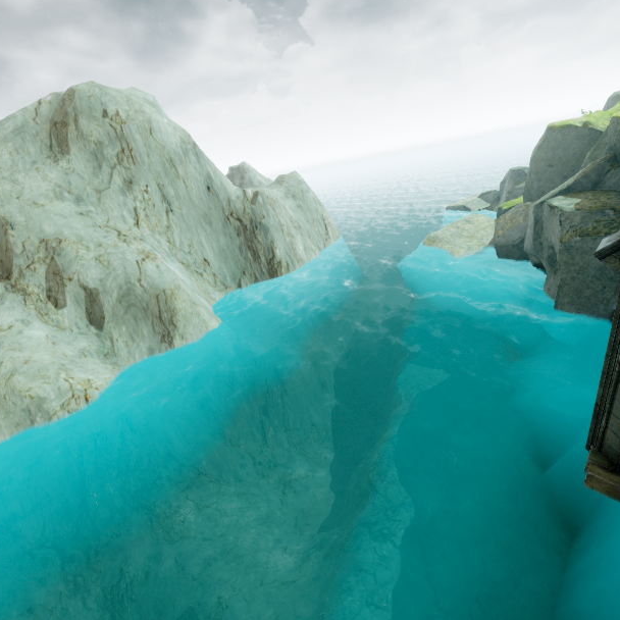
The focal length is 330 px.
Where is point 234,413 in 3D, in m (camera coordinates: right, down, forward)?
(-4.05, 5.51, 17.56)

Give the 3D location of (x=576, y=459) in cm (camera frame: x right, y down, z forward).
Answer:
(811, 453, 996)

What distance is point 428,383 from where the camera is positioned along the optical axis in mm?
16334

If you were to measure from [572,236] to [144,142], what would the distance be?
22647 mm

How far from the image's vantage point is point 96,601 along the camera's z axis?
1175 cm

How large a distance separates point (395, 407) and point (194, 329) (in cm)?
1100

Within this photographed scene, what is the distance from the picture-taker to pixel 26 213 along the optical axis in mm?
16220

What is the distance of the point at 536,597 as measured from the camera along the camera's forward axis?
27.6 ft

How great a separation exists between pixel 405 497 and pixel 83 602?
11.8 meters

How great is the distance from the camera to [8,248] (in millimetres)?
15468

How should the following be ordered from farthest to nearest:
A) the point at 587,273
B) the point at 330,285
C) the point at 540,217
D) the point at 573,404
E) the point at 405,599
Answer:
the point at 330,285 → the point at 540,217 → the point at 587,273 → the point at 573,404 → the point at 405,599

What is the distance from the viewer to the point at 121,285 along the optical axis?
16.1m

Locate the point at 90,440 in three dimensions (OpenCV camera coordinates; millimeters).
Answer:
(-8714, 5145, 13106)

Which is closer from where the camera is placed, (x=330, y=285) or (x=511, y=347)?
(x=511, y=347)

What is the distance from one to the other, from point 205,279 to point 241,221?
4.88 metres

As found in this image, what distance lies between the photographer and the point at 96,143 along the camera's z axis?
61.3ft

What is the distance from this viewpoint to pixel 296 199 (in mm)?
27951

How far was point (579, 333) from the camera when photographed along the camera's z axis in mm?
12827

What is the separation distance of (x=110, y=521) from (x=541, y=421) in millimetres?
16766

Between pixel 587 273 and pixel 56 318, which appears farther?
pixel 56 318

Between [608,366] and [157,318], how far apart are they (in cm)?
1685

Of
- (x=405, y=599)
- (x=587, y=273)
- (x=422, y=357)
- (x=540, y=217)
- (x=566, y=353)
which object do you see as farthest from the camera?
(x=422, y=357)
